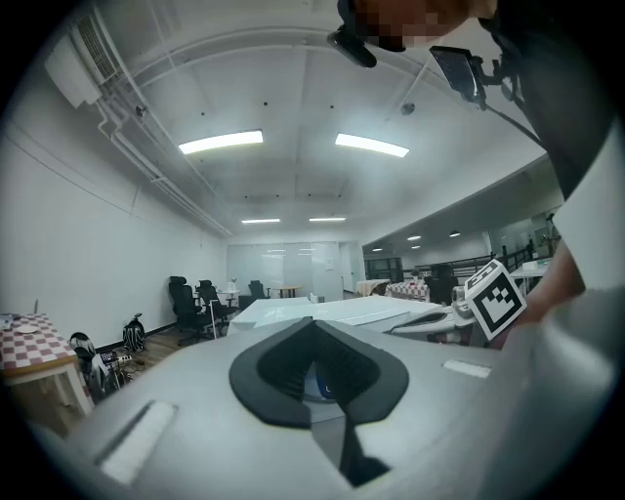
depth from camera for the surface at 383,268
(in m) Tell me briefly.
The surface at 383,268 sits 5.855 metres from the camera.
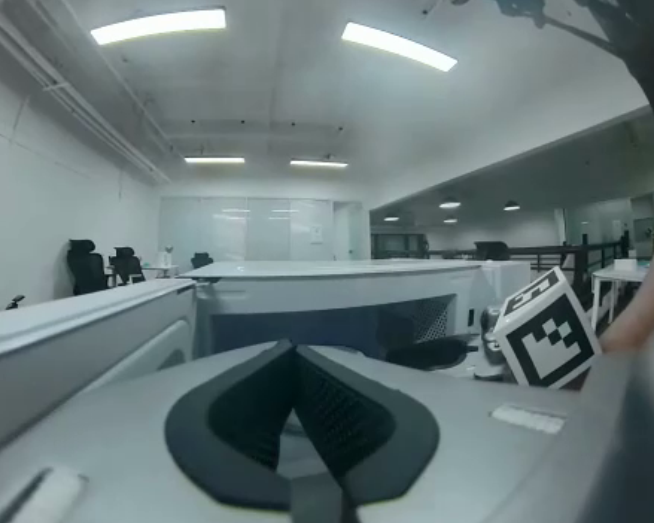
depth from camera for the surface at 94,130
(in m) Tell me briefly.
The surface at 94,130 sits 1.868 metres from the camera.
